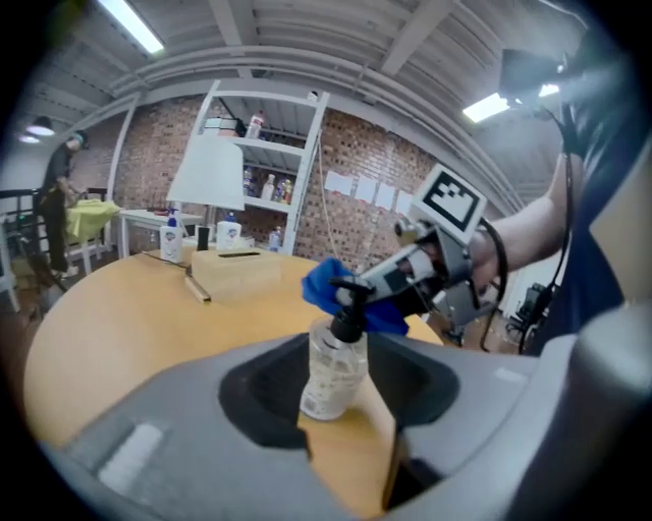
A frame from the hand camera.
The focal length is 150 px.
Prompt: Find the depth of the soap dispenser located at 331,374.
[A] 10.6 centimetres
[B] 7.5 centimetres
[C] 21.7 centimetres
[D] 15.2 centimetres
Response: A

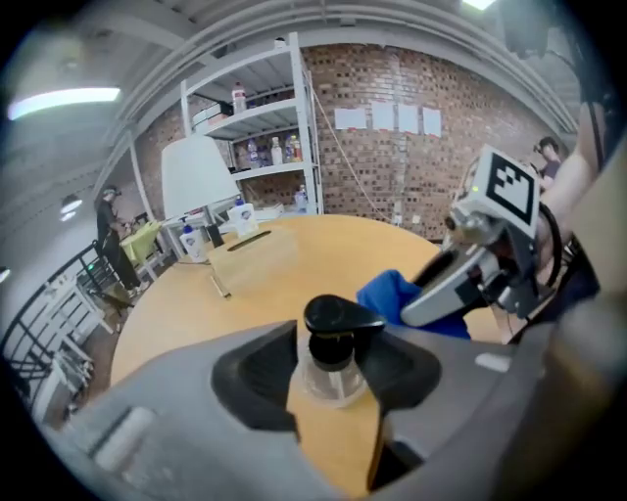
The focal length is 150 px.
Prompt: Find the depth of the spot at pixel 239,234.
[A] 52.9 centimetres
[B] 100.8 centimetres
[C] 192.1 centimetres
[D] 365.9 centimetres
Response: A

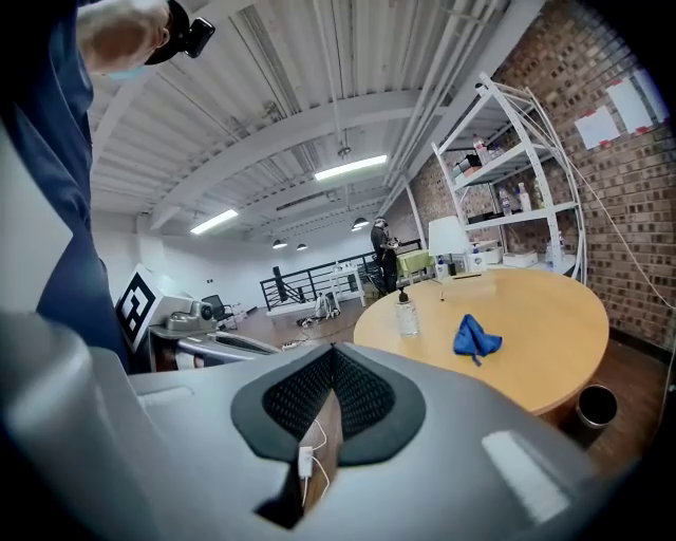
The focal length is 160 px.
Prompt: Find the depth of the dispenser located at 407,314.
[A] 24.7 centimetres
[B] 46.7 centimetres
Response: B

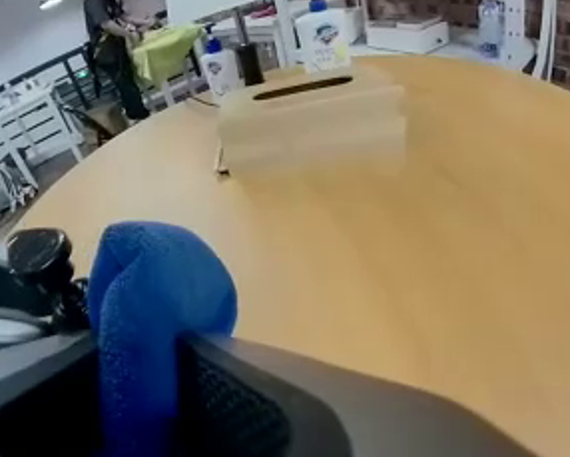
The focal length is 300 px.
Prompt: Find the depth of the spot at pixel 355,254.
[A] 58.3 centimetres
[B] 29.1 centimetres
Response: B

